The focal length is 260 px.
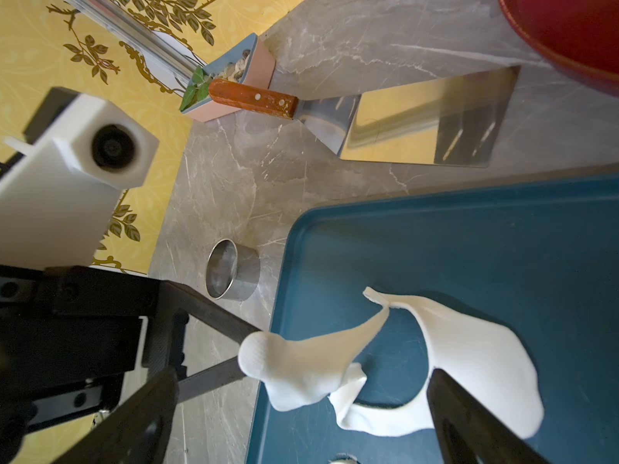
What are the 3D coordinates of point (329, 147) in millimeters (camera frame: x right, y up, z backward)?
(22, 88, -294)

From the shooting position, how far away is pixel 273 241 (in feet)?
1.029

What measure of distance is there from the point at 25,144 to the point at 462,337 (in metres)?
0.243

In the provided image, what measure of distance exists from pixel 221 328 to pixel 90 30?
0.717 metres

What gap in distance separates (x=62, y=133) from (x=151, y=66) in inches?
26.20

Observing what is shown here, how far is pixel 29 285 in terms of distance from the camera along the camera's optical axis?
11.0 cm

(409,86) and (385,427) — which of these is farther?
(409,86)

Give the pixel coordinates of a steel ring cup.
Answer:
(231, 275)

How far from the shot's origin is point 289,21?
17.36 inches

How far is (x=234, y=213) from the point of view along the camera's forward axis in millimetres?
392

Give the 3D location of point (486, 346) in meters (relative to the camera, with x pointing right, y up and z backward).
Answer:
(0.098, -0.060, -0.150)

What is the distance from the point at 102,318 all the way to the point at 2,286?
40 millimetres

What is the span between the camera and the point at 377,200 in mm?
221

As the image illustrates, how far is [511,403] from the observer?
140mm

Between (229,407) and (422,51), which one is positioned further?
(229,407)

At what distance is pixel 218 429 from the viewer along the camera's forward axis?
0.291 meters

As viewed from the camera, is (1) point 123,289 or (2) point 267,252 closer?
(1) point 123,289

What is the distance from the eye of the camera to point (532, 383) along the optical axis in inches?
5.49

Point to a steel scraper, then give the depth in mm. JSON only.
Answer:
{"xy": [421, 116], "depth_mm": 230}
